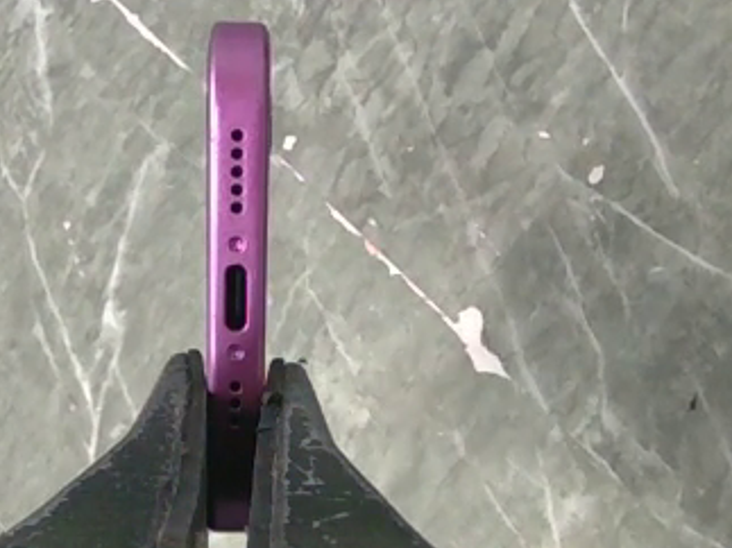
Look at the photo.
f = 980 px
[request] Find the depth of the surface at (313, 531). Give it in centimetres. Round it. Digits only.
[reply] 8
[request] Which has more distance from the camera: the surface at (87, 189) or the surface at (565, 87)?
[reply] surface at (87, 189)
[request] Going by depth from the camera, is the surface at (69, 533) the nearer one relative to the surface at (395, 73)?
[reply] yes
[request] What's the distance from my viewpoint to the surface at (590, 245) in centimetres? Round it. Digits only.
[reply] 40
